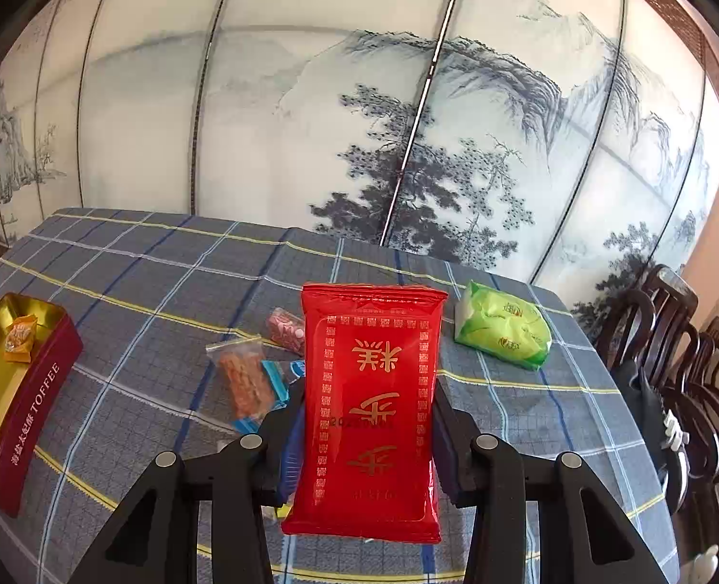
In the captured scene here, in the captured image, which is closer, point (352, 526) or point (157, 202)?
point (352, 526)

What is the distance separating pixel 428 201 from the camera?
0.648 m

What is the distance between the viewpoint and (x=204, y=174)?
614mm

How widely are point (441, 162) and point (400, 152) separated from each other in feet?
0.309

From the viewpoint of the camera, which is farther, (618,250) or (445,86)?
(618,250)

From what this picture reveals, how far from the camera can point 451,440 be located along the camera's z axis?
73 mm

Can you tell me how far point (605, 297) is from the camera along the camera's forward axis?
2.683 ft

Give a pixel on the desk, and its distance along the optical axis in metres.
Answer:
[141, 271], 0.350 metres

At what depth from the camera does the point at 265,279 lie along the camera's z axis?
0.391m

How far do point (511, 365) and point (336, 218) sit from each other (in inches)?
19.38

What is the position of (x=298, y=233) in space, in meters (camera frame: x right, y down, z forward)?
(-0.112, -0.108, 0.524)

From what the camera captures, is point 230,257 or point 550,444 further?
point 230,257

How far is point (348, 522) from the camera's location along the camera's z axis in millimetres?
79

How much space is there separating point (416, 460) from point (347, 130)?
2.032 ft

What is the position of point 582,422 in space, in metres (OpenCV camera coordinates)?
(0.303, 0.173, 0.287)

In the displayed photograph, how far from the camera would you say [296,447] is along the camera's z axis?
0.261ft

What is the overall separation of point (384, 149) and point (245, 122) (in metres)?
0.318

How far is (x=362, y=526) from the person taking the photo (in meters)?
0.078
